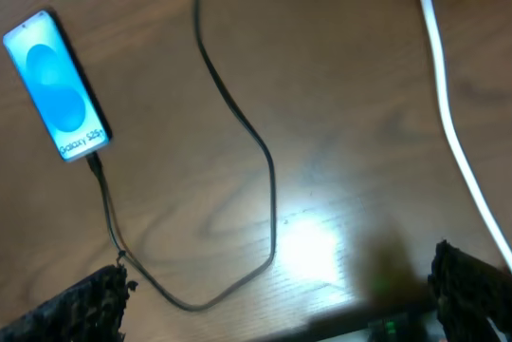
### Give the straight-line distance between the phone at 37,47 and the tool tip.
roughly 396 millimeters

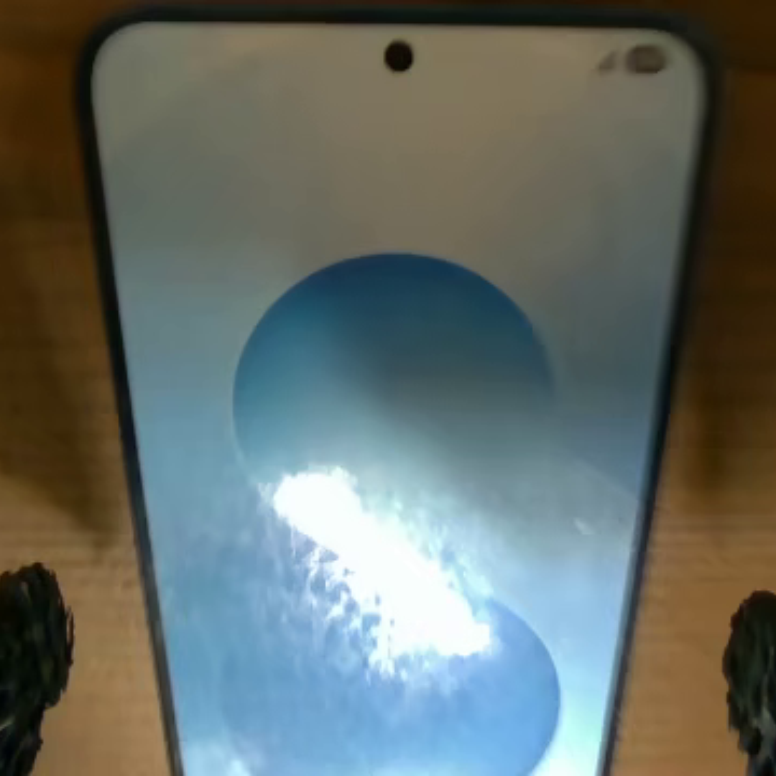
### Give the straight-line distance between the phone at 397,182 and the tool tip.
roughly 61 millimeters

